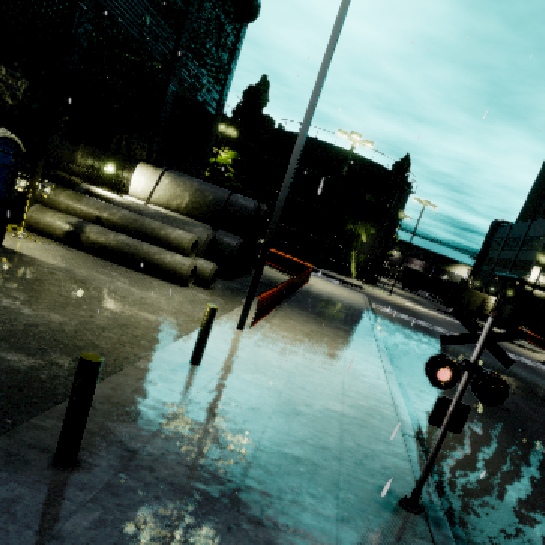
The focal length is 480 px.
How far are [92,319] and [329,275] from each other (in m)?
37.1

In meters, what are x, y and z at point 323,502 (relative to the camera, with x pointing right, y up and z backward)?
(0.63, -2.88, -5.61)

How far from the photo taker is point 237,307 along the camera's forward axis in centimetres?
1691

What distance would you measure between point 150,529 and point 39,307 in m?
7.07

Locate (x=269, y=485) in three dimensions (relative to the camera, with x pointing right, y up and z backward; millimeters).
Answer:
(-37, -2646, -5654)

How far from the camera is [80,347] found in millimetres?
8753

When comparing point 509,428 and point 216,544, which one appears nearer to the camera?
point 216,544

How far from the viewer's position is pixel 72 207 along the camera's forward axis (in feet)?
59.2

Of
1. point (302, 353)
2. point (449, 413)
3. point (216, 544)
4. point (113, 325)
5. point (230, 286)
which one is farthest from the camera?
point (230, 286)

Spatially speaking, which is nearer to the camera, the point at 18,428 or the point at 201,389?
the point at 18,428

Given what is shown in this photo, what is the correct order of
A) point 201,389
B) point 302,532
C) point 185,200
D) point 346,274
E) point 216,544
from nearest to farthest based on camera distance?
point 216,544
point 302,532
point 201,389
point 185,200
point 346,274

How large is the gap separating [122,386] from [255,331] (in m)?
6.53

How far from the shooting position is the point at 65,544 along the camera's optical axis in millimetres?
3899

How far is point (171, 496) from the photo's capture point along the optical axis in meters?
4.93

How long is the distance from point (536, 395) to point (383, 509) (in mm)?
17798

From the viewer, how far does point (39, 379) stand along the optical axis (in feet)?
23.3

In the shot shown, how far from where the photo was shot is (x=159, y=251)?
17.3 m

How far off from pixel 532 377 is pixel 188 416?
2479 cm

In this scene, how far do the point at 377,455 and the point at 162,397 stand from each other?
11.8 feet

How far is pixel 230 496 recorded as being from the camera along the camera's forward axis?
5.21m

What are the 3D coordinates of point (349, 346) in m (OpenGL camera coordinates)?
(2.60, -2.52, -15.77)

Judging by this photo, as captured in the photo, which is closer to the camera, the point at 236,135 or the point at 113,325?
the point at 113,325

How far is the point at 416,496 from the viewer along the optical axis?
6018 mm
